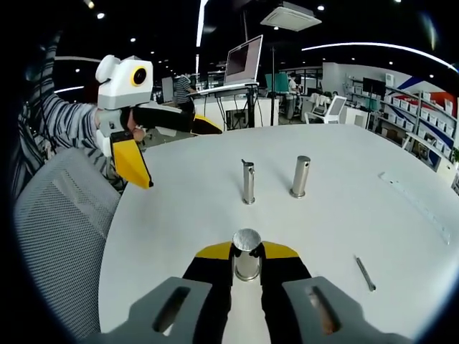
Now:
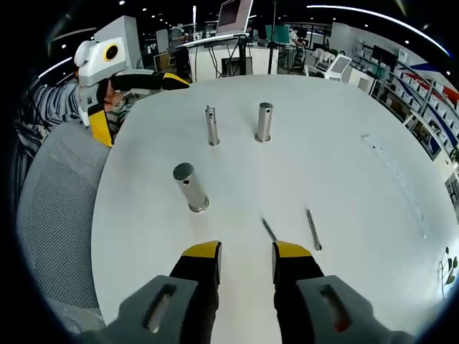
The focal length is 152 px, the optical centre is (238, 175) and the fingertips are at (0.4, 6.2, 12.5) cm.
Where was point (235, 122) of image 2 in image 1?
[265, 177]
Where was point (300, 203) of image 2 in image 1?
[348, 253]
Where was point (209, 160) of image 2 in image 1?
[246, 221]
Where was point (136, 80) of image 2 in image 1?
[161, 117]
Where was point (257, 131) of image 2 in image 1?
[292, 186]
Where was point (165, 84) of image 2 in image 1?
[195, 127]
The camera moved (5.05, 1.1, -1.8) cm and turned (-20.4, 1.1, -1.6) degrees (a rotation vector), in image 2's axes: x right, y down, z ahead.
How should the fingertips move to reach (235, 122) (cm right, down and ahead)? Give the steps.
Same point in image 1: (265, 177)
Lens distortion: small
With the camera's turn undone = (265, 177) rotated by (20.4, -1.1, 1.6) degrees = (264, 122)
Disparity in x = 264 - 235 = 29 px
Pixels from centre = 264 - 238 = 26 px
Depth = (focal length * move right - pixels from centre * move ahead) / disparity = (152 * 5.05 - 26 * (-1.8)) / 29 = (767.6 - (-46.8)) / 29 = 814.4 / 29 = 28.1 cm
Right of the camera ≈ -0.6 cm
Down from the camera ≈ -10.3 cm
From the fingertips = (right, down, depth) - fingertips = (-0.6, -10.3, 28.1) - (0.4, 6.2, 12.5) = (-1.0, -16.5, 15.6) cm
Between the fingers? no
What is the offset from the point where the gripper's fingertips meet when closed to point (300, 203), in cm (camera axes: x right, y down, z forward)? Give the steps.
Same point in image 1: (348, 253)
Lens distortion: too large to triangulate
Depth by eye ≈ 17.5 cm
Right of the camera ≈ 7.7 cm
Down from the camera ≈ 3.5 cm
From the fingertips = (right, down, depth) - fingertips = (7.7, 3.5, 17.5) - (0.4, 6.2, 12.5) = (7.3, -2.7, 5.0) cm
Between the fingers? no
